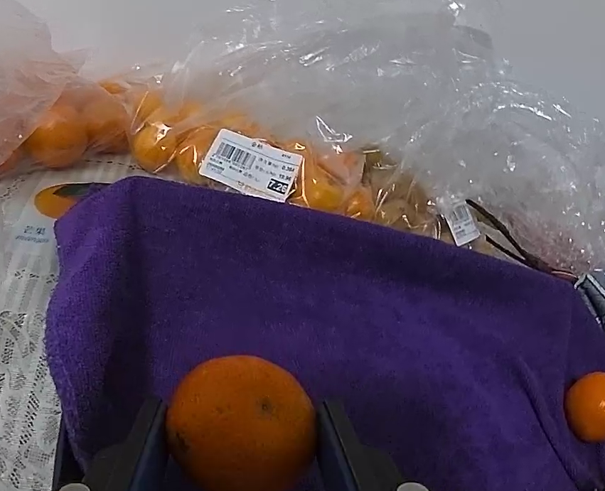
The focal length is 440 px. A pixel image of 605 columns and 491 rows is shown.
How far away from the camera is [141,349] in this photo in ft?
0.498

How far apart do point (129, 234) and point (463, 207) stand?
24.5cm

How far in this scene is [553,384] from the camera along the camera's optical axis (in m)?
0.230

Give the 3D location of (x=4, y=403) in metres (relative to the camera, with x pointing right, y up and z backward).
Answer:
(-0.102, -0.053, -0.118)

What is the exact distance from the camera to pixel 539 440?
0.641 feet

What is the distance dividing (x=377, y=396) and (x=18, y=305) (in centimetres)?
15.9

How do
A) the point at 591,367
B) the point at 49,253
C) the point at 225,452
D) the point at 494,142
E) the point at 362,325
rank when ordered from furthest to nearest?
the point at 494,142
the point at 591,367
the point at 362,325
the point at 49,253
the point at 225,452

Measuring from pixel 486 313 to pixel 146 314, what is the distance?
0.208 m

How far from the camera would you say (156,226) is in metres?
0.185

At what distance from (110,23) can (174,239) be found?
0.699 ft

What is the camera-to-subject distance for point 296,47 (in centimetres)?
31.0

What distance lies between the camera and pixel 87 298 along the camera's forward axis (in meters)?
0.128

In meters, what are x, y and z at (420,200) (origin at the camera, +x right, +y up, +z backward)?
(0.085, 0.033, -0.304)

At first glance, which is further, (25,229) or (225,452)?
(25,229)

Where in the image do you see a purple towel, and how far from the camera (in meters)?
[356,305], 0.227 meters

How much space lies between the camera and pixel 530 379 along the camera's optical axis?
22.8cm

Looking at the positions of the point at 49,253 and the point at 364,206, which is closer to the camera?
the point at 49,253

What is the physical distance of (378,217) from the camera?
293 millimetres
